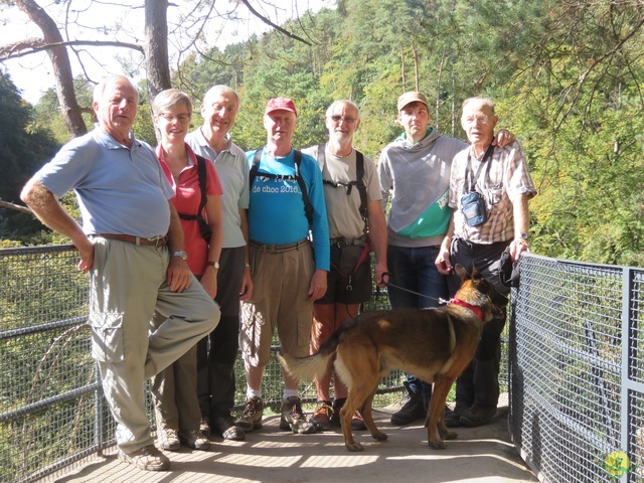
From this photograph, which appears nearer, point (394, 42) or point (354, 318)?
point (354, 318)

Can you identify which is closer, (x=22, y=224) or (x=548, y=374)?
(x=548, y=374)

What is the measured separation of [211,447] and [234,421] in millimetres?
474

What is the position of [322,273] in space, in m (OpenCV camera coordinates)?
(0.00, 0.24, 5.13)

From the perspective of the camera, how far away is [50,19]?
10.0 meters

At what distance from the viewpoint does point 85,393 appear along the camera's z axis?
177 inches

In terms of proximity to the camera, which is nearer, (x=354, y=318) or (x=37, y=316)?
(x=37, y=316)

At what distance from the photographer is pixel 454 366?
16.2 feet

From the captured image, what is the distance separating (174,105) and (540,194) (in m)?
18.7

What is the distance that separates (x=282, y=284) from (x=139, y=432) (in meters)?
1.58

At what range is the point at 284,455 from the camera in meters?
4.76

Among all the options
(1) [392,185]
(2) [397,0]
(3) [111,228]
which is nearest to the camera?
(3) [111,228]

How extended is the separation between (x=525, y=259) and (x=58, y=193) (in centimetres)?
307

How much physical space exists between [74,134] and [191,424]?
22.6 ft

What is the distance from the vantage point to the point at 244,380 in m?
7.98

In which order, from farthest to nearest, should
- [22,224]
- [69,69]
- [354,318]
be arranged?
[22,224]
[69,69]
[354,318]

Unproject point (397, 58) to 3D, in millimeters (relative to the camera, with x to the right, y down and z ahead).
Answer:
(5824, -14002, 51250)

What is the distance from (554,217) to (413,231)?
710 inches

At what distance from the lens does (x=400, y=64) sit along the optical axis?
1893 inches

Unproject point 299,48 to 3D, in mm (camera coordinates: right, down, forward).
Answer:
(-2083, -17728, 61500)

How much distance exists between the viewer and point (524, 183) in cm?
492

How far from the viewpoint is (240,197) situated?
5039mm

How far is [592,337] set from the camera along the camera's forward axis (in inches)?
139
